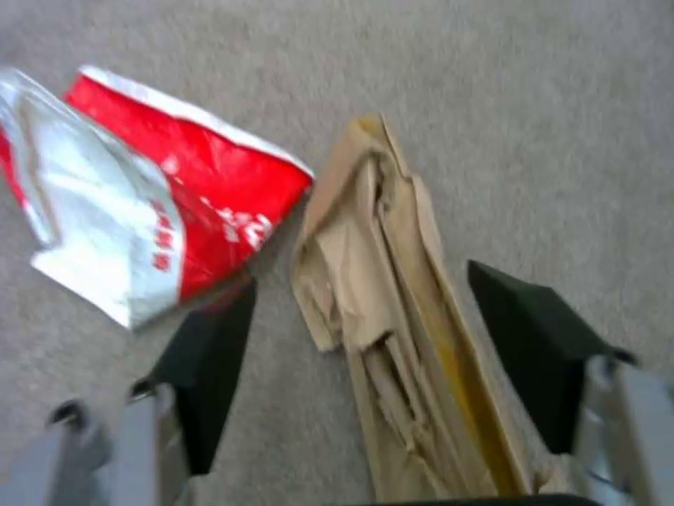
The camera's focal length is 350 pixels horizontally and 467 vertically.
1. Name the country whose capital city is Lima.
Lima is the capital of Peru.
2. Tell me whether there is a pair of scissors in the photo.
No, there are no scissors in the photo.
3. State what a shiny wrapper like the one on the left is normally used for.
A wrapper like that is normally used to package a product and keep it protected until it is opened.
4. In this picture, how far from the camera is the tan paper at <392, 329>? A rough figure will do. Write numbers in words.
Fourteen centimetres
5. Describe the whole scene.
A crumpled red and silvery-white wrapper and a folded piece of tan, paper-like material lie on a plain grey-brown surface. Two dark gripper fingers with grey metallic parts reach in from the lower left and right, on either side of the tan material.
